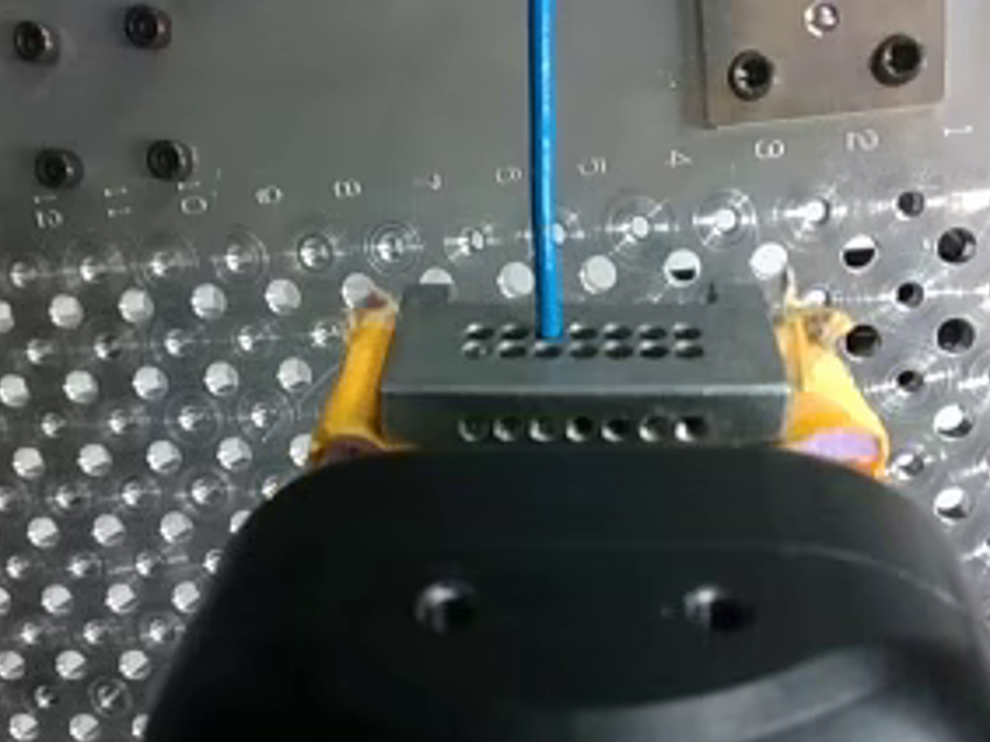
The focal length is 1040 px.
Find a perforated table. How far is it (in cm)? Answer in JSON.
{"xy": [22, 526], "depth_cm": 29.5}
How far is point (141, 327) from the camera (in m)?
0.274
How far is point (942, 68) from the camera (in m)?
0.223
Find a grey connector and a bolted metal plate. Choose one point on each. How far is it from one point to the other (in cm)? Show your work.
Grey connector: pixel (683, 400), depth ≈ 11.7 cm
Bolted metal plate: pixel (827, 57), depth ≈ 22.7 cm
Gap across the image ≈ 8.9 cm
Depth gap = 22.7 − 11.7 = 11.0 cm
Total distance = √(gap across the image² + depth gap²) = √(8.9² + 11.0²) = 14.1 cm
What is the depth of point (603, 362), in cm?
12.1
